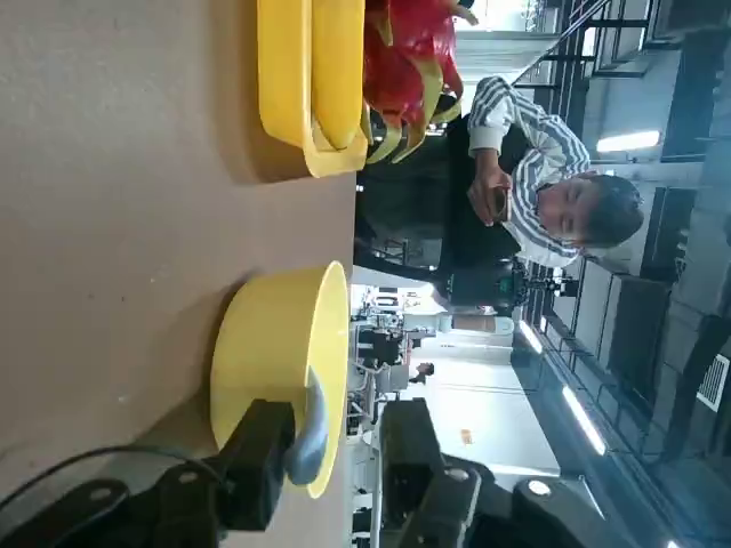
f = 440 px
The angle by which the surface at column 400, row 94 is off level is 68 degrees.
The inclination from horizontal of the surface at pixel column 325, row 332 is 53 degrees.
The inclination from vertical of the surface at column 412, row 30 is 22 degrees.
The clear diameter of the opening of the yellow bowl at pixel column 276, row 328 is 111 mm.
